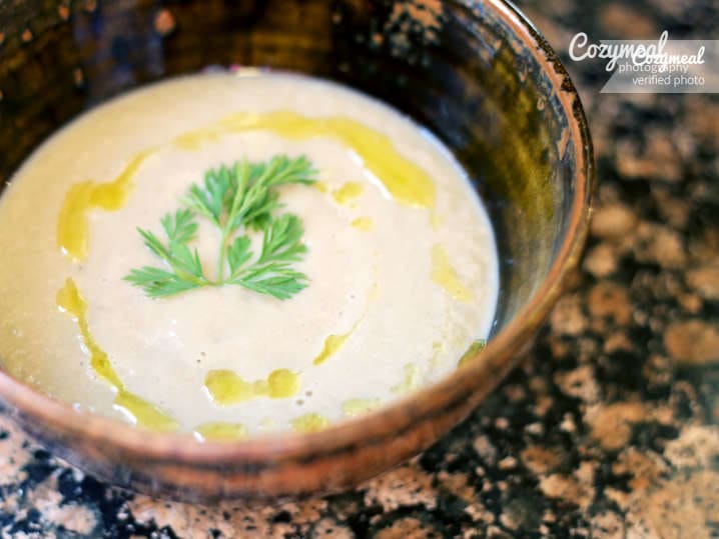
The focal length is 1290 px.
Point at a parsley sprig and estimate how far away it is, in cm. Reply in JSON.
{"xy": [234, 221], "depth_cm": 30.6}
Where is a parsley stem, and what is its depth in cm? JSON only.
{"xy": [222, 256], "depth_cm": 30.1}
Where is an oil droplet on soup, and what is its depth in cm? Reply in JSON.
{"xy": [250, 390], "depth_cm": 28.0}
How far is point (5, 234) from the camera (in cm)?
30.8
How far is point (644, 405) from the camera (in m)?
0.30
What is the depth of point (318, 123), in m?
0.34
